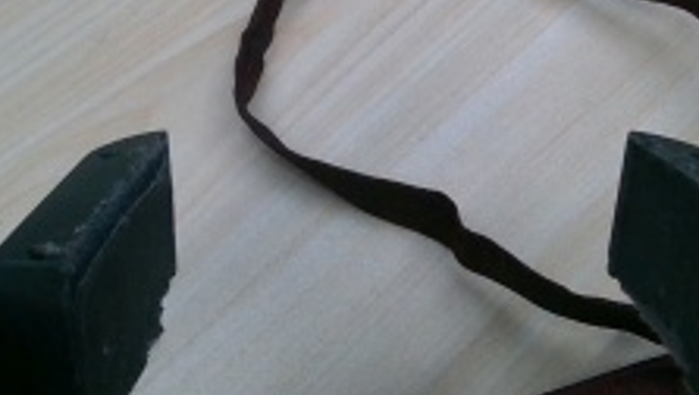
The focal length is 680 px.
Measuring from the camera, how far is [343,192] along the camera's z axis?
0.572ft

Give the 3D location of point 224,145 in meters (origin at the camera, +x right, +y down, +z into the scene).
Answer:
(-0.035, -0.014, 0.186)

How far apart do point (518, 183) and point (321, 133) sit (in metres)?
0.054

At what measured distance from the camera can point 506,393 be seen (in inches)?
6.05

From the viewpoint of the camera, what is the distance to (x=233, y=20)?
0.205 m

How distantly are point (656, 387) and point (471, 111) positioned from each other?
7.9cm

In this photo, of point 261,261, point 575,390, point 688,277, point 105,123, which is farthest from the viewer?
point 105,123

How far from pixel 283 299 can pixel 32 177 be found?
0.268 ft

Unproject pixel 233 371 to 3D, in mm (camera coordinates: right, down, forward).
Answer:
(-27, 40, 161)

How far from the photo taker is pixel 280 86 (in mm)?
193

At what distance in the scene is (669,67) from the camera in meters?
0.183

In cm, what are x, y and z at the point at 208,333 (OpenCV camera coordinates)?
(-3.4, 3.2, 16.6)

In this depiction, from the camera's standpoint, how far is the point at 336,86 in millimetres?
191

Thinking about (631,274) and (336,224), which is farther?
(336,224)

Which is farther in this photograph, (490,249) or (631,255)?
(490,249)

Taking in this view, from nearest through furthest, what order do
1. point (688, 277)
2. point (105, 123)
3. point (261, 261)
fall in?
1. point (688, 277)
2. point (261, 261)
3. point (105, 123)

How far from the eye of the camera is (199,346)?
0.165m

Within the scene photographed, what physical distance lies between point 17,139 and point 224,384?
0.317 feet

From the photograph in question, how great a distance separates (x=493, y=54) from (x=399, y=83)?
2.8cm

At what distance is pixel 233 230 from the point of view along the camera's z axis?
0.577 ft

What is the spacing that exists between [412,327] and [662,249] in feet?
0.255

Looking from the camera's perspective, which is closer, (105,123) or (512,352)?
(512,352)

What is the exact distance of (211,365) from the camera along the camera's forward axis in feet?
0.533
